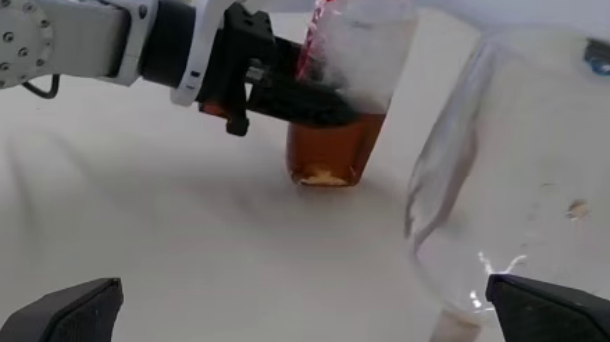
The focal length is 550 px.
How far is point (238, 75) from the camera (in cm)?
34.5
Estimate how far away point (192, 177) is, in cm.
39.4
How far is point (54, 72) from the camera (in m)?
0.32
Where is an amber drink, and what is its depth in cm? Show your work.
Position in the image: (332, 149)
Endpoints: (286, 150), (371, 150)
Size in the image = 371 - 286 = 85 px
True size ≈ 6.1 cm
Distance = focal length * true size / size in the image = 550 * 6.1 / 85 = 39.5 cm
